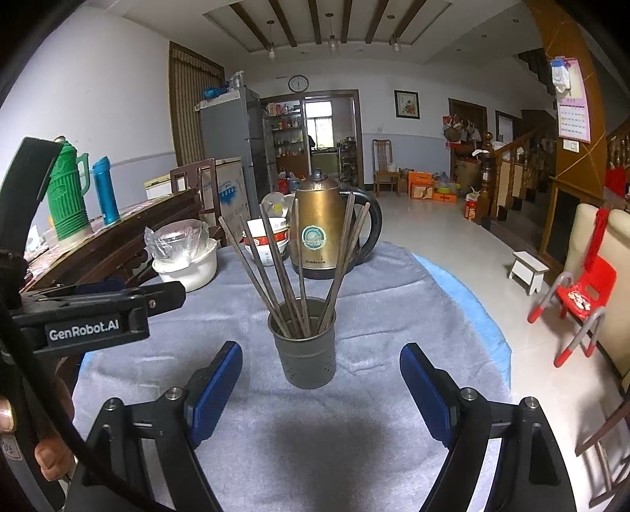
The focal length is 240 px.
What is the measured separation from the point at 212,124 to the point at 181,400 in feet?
10.648

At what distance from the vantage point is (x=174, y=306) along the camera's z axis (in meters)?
0.138

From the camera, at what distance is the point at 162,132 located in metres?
1.724

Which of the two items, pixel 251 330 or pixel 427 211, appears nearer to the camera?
pixel 251 330

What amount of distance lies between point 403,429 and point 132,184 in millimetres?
2261

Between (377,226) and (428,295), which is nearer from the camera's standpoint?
(428,295)

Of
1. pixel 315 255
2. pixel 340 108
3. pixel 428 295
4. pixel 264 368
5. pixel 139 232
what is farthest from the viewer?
pixel 340 108

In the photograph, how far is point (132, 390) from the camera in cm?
28.4

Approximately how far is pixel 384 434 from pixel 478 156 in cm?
321.2

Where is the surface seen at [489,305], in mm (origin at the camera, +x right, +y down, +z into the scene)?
(1107, 177, 1284)

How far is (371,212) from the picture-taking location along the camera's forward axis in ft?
1.671

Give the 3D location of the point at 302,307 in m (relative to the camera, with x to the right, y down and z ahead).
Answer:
(-0.020, 0.038, 0.313)

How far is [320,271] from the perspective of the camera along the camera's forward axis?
0.537 meters

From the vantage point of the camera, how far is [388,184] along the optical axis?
13.781 feet

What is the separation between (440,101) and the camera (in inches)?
133.55

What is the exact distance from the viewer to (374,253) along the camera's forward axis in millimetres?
640

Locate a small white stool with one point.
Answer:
[528, 272]

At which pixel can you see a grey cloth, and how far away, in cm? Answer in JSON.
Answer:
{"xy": [374, 299], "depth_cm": 46.8}

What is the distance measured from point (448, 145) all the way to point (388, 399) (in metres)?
5.208
